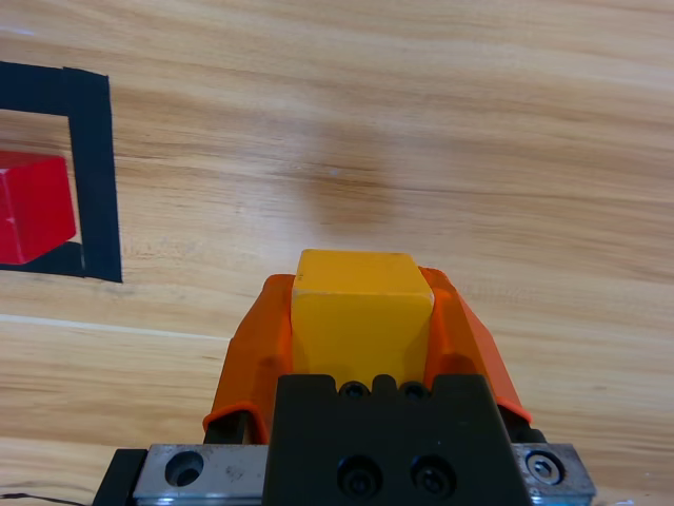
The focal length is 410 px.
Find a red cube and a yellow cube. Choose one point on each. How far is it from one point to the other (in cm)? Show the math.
Red cube: pixel (36, 202), depth ≈ 18.0 cm
Yellow cube: pixel (361, 310), depth ≈ 11.3 cm
Gap across the image ≈ 14.4 cm
Depth gap = 18.0 − 11.3 = 6.7 cm
Total distance = √(gap across the image² + depth gap²) = √(14.4² + 6.7²) = 15.9 cm
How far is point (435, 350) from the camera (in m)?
0.110
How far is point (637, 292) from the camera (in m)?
0.224
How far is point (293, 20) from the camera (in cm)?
17.3
